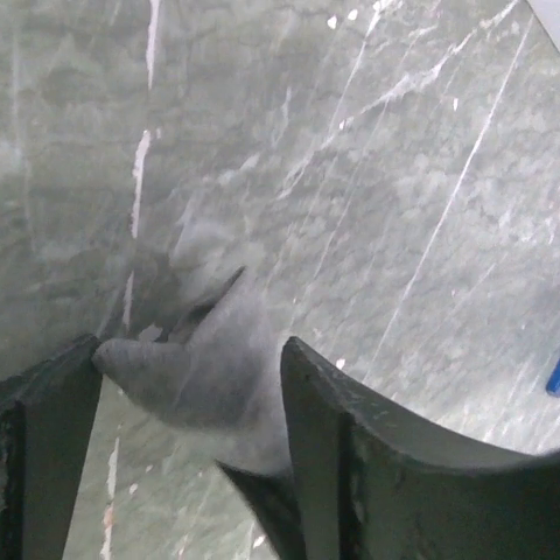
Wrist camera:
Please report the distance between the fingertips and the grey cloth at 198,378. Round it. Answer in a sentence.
The Euclidean distance from the gripper fingertips to the grey cloth at 198,378 is 2 centimeters.

